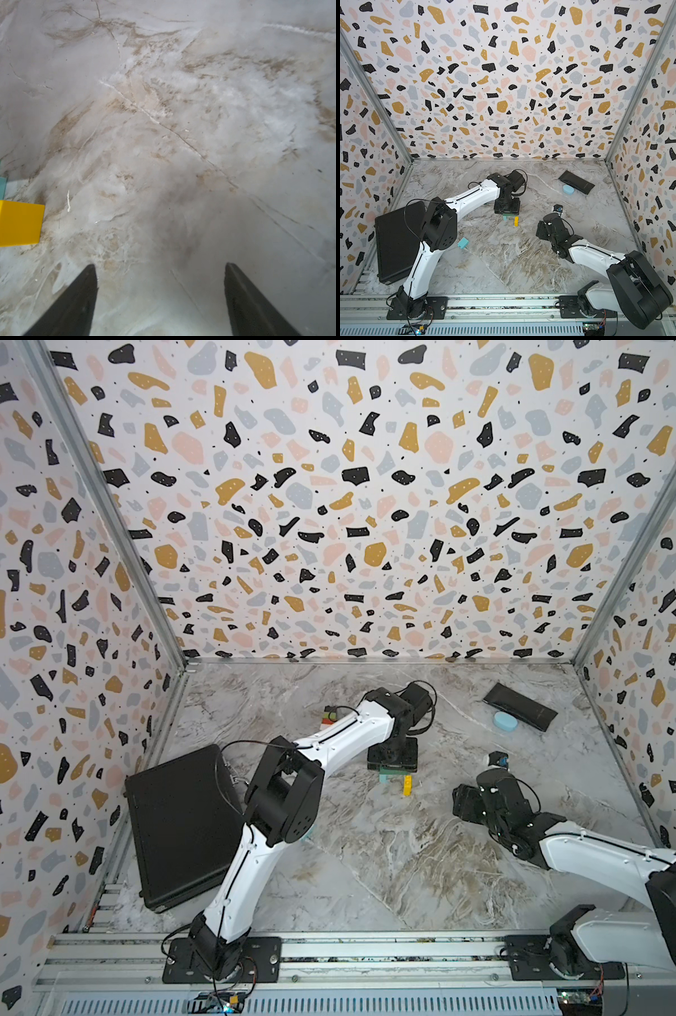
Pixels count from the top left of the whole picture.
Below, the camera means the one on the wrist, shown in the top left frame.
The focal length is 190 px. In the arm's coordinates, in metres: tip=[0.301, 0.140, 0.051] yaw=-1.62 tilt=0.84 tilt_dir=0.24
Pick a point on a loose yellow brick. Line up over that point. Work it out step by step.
Loose yellow brick: pixel (10, 223)
Going straight down, the gripper lands at: (179, 264)
Error right in the image ≈ -0.123 m
Error up in the image ≈ 0.024 m
Image right, in the arm's axes = (cos(yaw), sin(yaw)) = (cos(-1.62), sin(-1.62)) = (-0.049, -0.999)
Image up, in the arm's axes = (-sin(yaw), cos(yaw)) = (0.999, -0.049)
Move = error right * image right + error up * image up = -0.123 * (-0.049, -0.999) + 0.024 * (0.999, -0.049) = (0.030, 0.122) m
Goal = tip + move = (0.301, 0.140) + (0.030, 0.122) = (0.331, 0.262) m
Length of the move = sqrt(0.030^2 + 0.122^2) = 0.126 m
Lined up before the move (within 0.02 m)? 0.126 >= 0.02, so no
